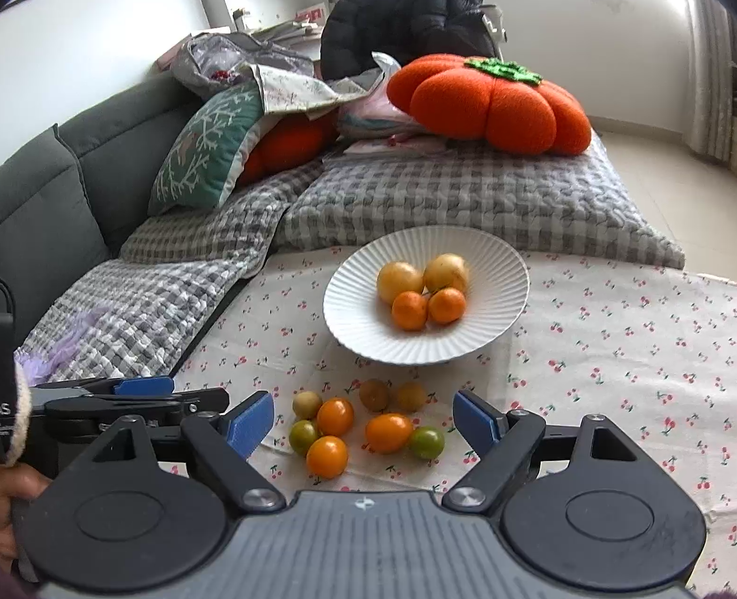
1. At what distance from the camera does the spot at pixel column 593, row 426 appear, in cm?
7.6 centimetres.
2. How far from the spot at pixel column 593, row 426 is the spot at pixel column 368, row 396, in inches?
9.3 inches.
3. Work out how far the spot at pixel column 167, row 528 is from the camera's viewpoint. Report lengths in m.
0.041 metres.
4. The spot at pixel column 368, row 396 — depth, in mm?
299 millimetres.
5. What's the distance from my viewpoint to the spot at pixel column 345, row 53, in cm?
98.2 centimetres.
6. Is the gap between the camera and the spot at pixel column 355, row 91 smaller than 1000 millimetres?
Yep.
